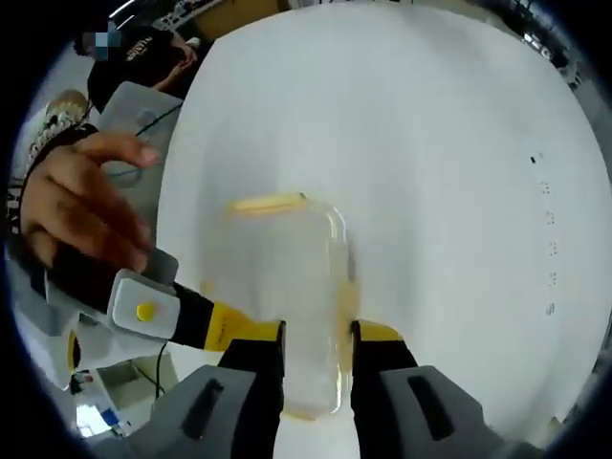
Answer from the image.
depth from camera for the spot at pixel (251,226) 8.6 in.
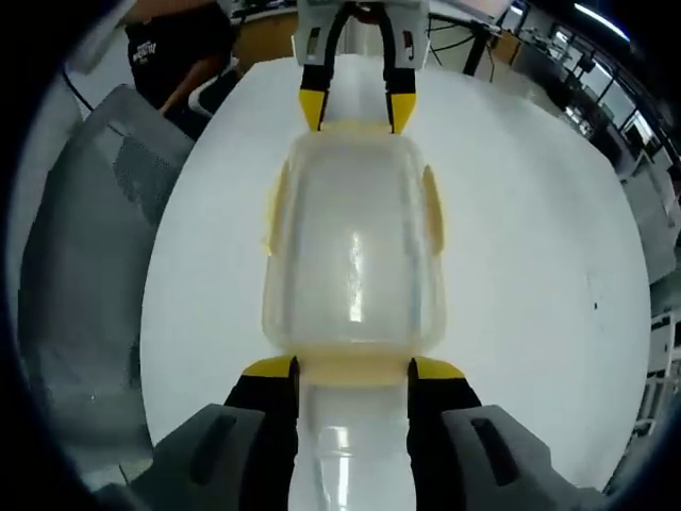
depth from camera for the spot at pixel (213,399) 5.6 in.
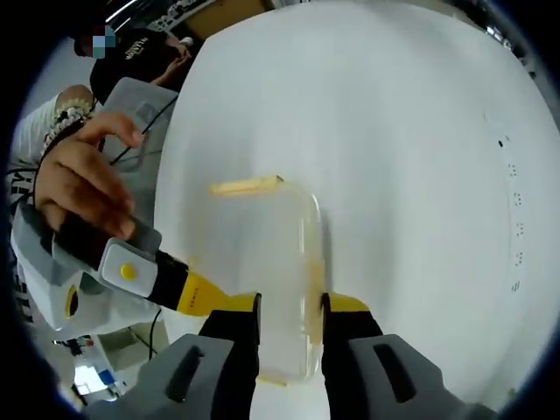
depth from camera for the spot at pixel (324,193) 7.5 in.
